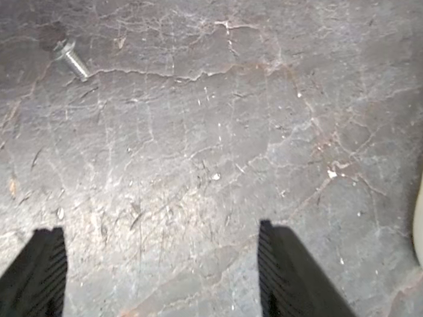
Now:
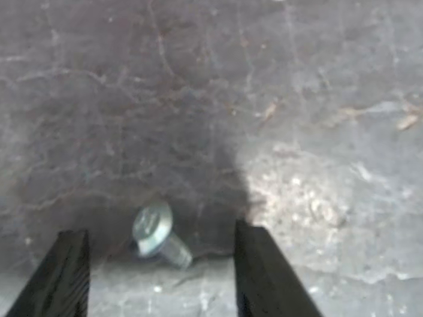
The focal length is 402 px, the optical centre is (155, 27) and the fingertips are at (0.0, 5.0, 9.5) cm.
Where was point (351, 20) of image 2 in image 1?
out of view
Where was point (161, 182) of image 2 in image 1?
[65, 27]
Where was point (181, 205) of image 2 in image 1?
[79, 41]
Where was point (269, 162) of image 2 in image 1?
[127, 9]
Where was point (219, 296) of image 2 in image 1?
[109, 101]
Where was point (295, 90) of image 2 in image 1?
out of view
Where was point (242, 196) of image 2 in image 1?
[115, 32]
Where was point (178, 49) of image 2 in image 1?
out of view
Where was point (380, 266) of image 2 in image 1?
[197, 69]
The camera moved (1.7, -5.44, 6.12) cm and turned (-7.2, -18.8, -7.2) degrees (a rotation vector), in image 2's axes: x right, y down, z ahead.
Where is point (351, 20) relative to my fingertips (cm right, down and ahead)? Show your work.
Same point in image 1: out of view, so can't triangulate
Depth: about 8.8 cm
Right of the camera = (x - centre x) * depth / focal length = (351 - 155) * 8.8 / 402 = 4.3 cm
Down from the camera = (y - centre y) * depth / focal length = (20 - 27) * 8.8 / 402 = -0.2 cm
From the fingertips = (right, down, depth) - fingertips = (4.3, -0.2, 8.8) - (0.0, 5.0, 9.5) = (4.3, -5.2, -0.7) cm
Between the fingers? no
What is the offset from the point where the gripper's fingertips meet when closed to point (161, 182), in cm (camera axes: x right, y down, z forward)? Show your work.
Same point in image 1: (65, 27)
Lens distortion: small
Corrected for the turn = (65, 27) rotated by (7.2, 18.8, 7.2) degrees = (202, -27)
Parallax in y = -27 - 182 = -209 px
Pixels from centre = -27 - 27 = -54 px
Depth = (focal length * move down - pixels from centre * move ahead) / parallax = (402 * (-5.44) - (-54) * 6.12) / (-209) = (-2186.88 - (-330.48)) / (-209) = -1856.4 / (-209) = 8.9 cm
Right of the camera: about 0.1 cm
Down from the camera: about 3.2 cm
From the fingertips = (right, down, depth) - fingertips = (0.1, 3.2, 8.9) - (0.0, 5.0, 9.5) = (0.1, -1.8, -0.6) cm
Between the fingers? no
